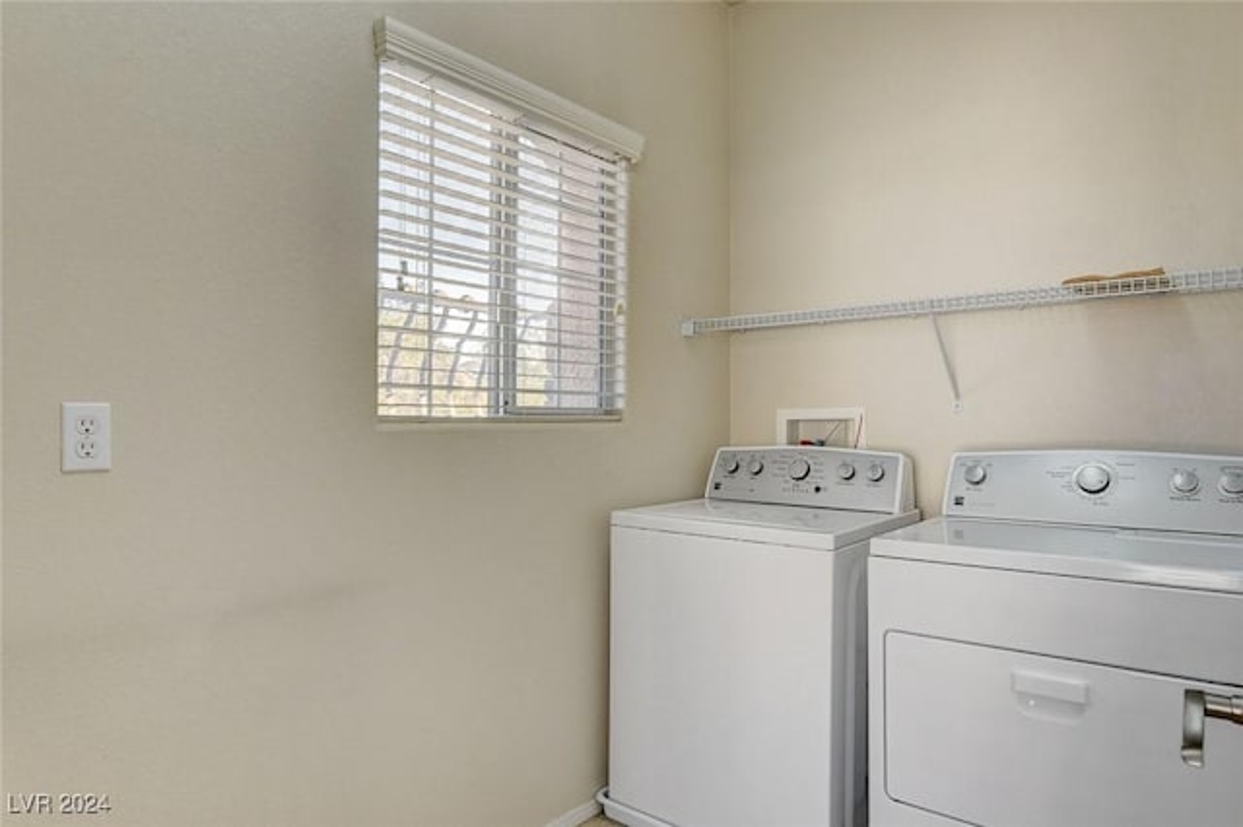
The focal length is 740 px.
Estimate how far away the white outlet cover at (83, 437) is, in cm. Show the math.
Edges: (86, 402), (86, 472)
True size: about 11.2 cm
Size in the image = 472 - 402 = 70 px
Distance from the camera = focal length * true size / size in the image = 740 * 11.2 / 70 = 118.4 cm
